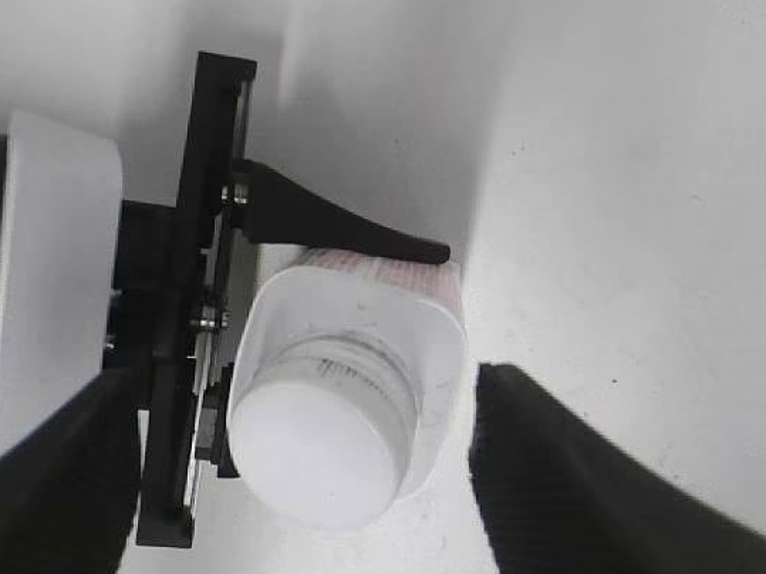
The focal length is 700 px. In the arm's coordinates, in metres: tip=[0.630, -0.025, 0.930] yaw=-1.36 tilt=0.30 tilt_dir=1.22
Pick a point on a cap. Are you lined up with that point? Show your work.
Cap: at (324, 449)
Spot straight below the gripper: (337, 363)
Offset right in the picture ≈ 0.000 m
Offset up in the picture ≈ -0.016 m
Picture right, in the arm's axes = (cos(yaw), sin(yaw)) = (cos(-1.36), sin(-1.36)) = (0.209, -0.978)
Picture up, in the arm's axes = (-sin(yaw), cos(yaw)) = (0.978, 0.209)
Move = offset right · picture right + offset up · picture up = 0.000 · (0.209, -0.978) + (-0.016) · (0.978, 0.209) = (-0.016, -0.003) m
Goal = tip + move = (0.630, -0.025) + (-0.016, -0.003) = (0.614, -0.028) m
Distance to move = √((-0.016)² + (-0.003)²) = 0.016 m
Lined up (within 0.02 m)? 0.016 < 0.02, so yes
